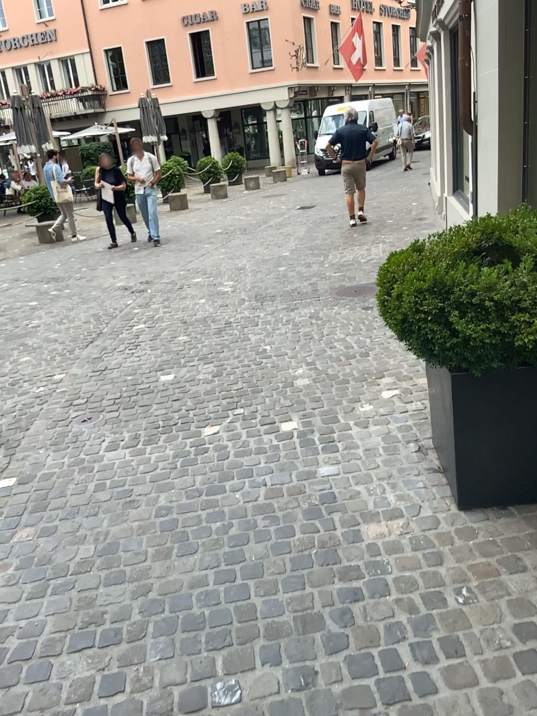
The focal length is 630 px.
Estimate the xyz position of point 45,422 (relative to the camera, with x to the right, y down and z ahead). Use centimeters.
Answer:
(-147, 42, 418)

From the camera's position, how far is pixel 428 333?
239 cm

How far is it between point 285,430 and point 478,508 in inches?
50.2

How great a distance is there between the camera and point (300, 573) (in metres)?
2.39

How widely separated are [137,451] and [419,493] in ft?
5.27

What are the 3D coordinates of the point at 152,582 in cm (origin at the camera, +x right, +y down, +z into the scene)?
(-44, 86, 245)

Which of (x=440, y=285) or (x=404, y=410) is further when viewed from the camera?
(x=404, y=410)

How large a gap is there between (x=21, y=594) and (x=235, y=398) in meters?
1.92

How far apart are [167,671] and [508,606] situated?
1117mm

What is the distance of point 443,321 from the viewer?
92.6 inches

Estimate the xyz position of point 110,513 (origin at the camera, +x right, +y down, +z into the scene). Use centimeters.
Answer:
(-73, 73, 296)

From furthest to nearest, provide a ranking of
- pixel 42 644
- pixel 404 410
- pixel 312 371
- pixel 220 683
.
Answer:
pixel 312 371 > pixel 404 410 > pixel 42 644 > pixel 220 683

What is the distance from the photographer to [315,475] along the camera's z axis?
3.08 m

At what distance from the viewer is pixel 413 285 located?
7.84 ft

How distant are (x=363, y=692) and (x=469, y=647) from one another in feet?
1.19

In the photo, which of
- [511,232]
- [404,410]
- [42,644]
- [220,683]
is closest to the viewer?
[220,683]

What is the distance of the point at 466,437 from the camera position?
8.13ft

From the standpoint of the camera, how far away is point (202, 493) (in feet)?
10.00

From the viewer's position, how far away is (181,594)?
2.36 meters

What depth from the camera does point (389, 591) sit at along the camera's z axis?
2.23m

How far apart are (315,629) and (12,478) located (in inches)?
81.9

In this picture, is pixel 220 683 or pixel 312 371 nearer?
pixel 220 683

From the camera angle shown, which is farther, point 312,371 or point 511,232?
point 312,371
